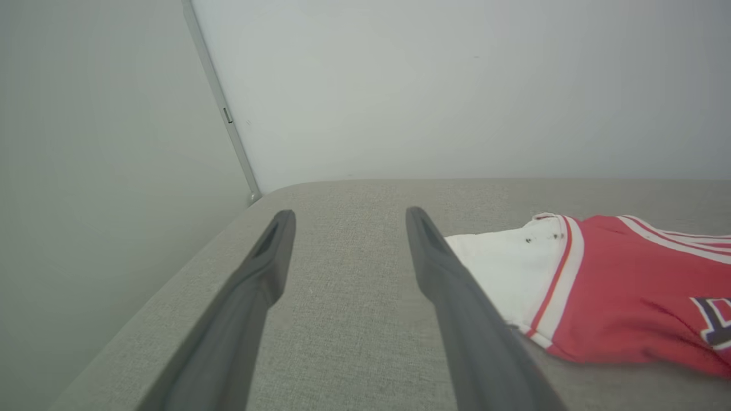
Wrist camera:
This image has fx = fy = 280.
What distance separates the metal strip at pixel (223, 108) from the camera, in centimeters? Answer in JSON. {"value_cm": 66.9}
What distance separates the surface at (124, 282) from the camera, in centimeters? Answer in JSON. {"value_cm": 45.9}
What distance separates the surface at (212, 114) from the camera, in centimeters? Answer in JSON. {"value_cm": 64.3}
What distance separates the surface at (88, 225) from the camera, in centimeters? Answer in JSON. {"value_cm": 41.1}
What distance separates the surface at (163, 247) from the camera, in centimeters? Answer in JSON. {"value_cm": 53.3}
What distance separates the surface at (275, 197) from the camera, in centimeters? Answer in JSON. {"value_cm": 48.7}
